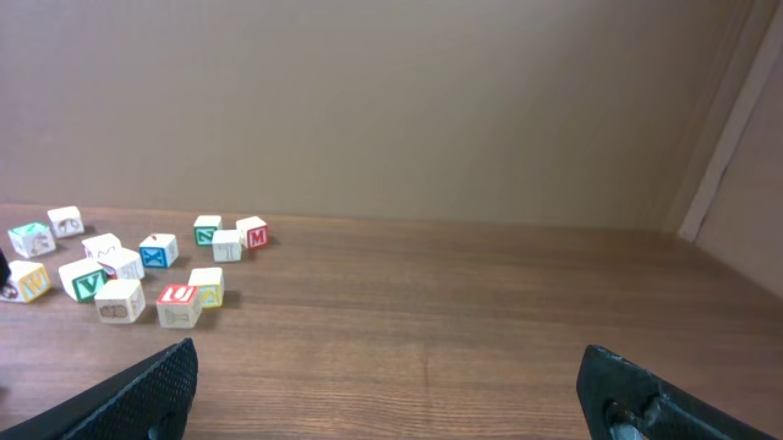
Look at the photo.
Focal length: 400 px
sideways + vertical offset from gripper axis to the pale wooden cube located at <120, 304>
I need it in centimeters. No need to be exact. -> Move the gripper 25 centimeters to the left and 16 centimeters down.
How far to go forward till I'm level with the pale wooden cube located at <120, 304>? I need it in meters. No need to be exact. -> 0.23 meters along the approach axis.
